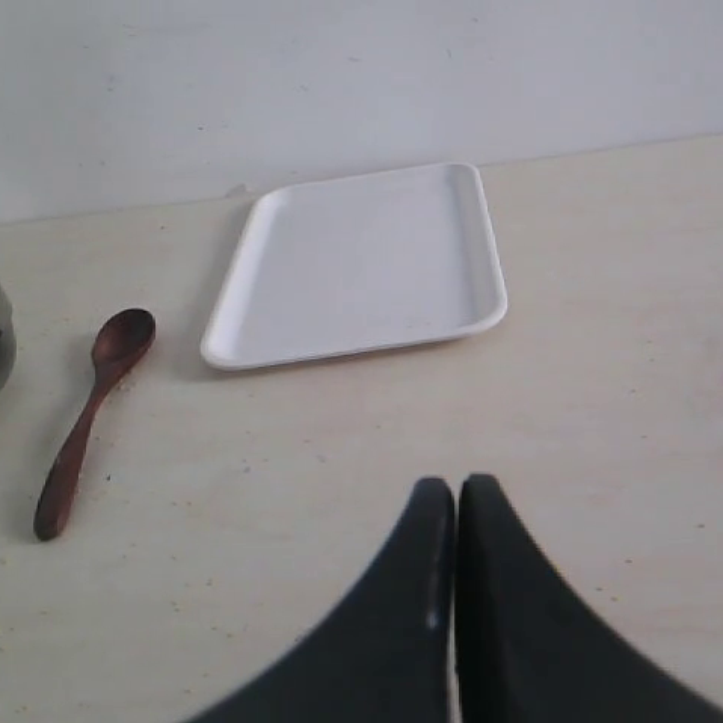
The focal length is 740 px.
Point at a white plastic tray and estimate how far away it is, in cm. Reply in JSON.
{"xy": [378, 260], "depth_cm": 54.7}
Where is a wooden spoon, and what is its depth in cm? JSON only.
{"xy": [123, 340], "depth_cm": 49.0}
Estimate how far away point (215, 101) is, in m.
0.631
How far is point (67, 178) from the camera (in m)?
0.672
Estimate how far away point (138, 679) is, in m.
0.299
